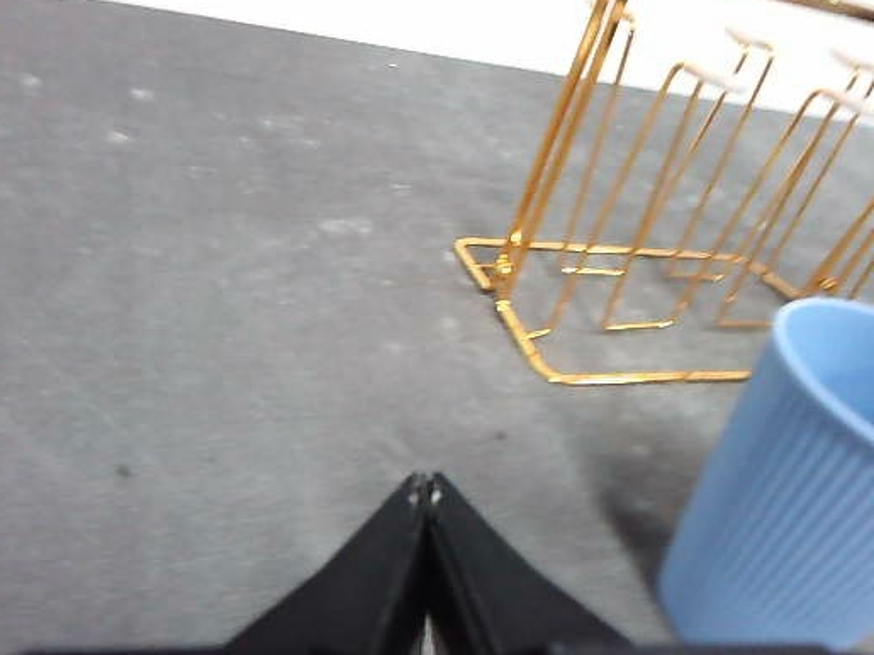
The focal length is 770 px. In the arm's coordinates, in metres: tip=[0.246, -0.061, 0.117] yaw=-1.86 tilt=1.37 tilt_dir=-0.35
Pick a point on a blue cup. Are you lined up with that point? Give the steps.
Blue cup: at (829, 487)
Spot straight below the gripper: below the image
Error right in the image ≈ 0.115 m
Error up in the image ≈ 0.053 m
Image right, in the arm's axes = (cos(yaw), sin(yaw)) = (cos(-1.86), sin(-1.86)) = (-0.285, -0.958)
Image up, in the arm's axes = (-sin(yaw), cos(yaw)) = (0.958, -0.285)
Move = error right · image right + error up · image up = 0.115 · (-0.285, -0.958) + 0.053 · (0.958, -0.285) = (0.018, -0.125) m
New position = tip + move = (0.246, -0.061) + (0.018, -0.125) = (0.264, -0.186) m
Distance to move = √(0.018² + (-0.125)²) = 0.126 m
Lined up (within 0.02 m)? 0.126 ≥ 0.02, so no
